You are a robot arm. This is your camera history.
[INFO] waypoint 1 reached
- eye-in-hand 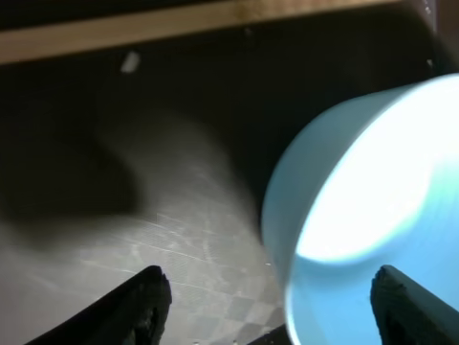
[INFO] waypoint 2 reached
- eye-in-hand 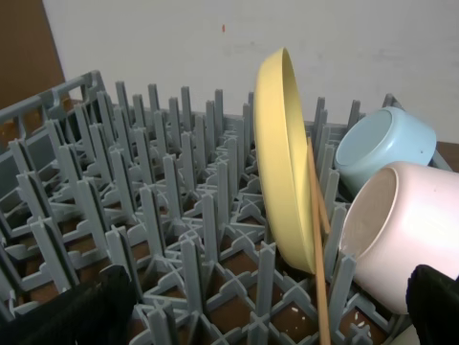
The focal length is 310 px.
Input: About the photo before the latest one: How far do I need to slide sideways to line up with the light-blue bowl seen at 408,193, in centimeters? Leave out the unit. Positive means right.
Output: +7.3
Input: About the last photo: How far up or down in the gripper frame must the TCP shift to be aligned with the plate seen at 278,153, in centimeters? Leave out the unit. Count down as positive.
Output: -0.4
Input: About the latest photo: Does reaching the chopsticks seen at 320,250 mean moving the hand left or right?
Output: right
